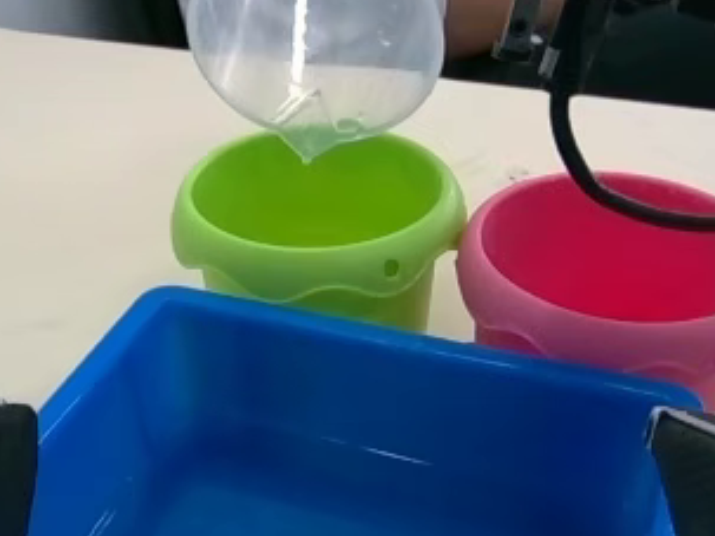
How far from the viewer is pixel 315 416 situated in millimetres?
328

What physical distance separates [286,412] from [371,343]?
1.76 inches

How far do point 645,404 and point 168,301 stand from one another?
16.5cm

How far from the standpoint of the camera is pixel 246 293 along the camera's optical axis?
1.120 feet

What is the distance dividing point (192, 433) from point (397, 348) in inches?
3.57

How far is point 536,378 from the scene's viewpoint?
0.296 metres

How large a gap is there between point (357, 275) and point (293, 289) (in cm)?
2.4

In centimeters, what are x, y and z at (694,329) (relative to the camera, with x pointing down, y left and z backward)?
(2.0, -10.8, -30.1)

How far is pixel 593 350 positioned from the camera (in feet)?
0.994

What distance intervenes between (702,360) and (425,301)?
0.344ft

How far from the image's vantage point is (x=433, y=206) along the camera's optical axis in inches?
15.33

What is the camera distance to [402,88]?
36.0cm

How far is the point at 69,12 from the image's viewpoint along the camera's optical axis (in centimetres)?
98.3

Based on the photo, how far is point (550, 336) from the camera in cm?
30.8

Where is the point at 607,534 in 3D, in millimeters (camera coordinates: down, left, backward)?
(88, -83, -303)

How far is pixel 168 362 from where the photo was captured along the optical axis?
0.332 metres

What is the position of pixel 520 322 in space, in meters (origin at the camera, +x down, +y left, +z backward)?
(0.018, -0.054, -0.315)

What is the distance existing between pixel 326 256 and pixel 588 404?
10.7 cm
